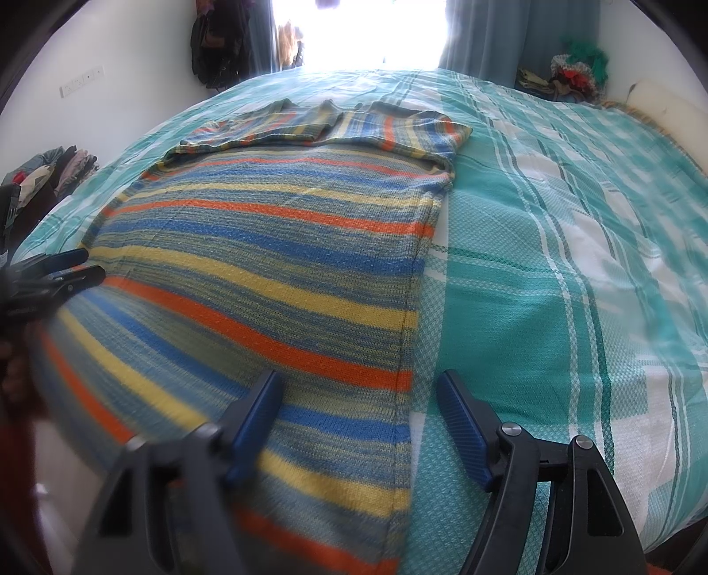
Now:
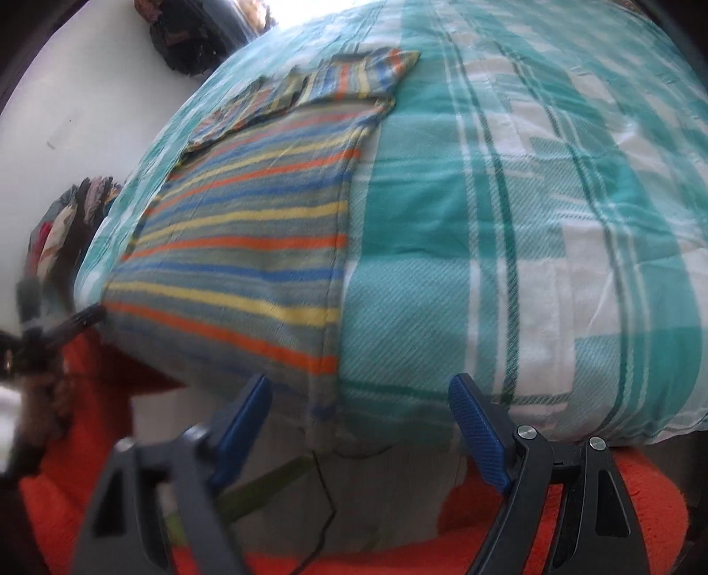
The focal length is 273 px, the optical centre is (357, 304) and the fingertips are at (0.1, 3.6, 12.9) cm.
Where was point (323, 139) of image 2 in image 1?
[370, 192]
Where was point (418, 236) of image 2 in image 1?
[514, 390]
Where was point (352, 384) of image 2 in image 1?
out of view
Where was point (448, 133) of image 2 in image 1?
[530, 235]
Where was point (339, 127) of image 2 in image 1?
[392, 184]
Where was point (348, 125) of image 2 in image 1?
[405, 185]
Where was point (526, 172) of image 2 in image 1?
[612, 305]
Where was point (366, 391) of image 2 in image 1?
out of view
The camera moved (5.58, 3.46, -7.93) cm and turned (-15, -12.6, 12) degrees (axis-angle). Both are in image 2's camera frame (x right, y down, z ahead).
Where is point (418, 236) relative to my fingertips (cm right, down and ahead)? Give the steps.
In image 1: (514, 390)
Lens distortion: too large to triangulate
Estimated depth ≈ 15.8 cm
Right of the camera ≈ 3.6 cm
Down from the camera ≈ -4.1 cm
Offset = (right, down, depth) − fingertips = (3.6, -4.1, 15.8) − (0.1, 3.6, 12.9) = (3.5, -7.7, 2.9) cm
Between the fingers? no
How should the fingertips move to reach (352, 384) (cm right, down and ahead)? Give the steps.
In image 1: out of view, so can't triangulate
Estimated depth ≈ 14.5 cm
Right of the camera = (x − centre x) × depth ÷ focal length = (352 − 357) × 14.5 ÷ 273 = -0.3 cm
Down from the camera = (y − centre y) × depth ÷ focal length = (384 − 304) × 14.5 ÷ 273 = 4.2 cm
Offset = (right, down, depth) − fingertips = (-0.3, 4.2, 14.5) − (0.1, 3.6, 12.9) = (-0.4, 0.6, 1.6) cm
Between the fingers? maybe
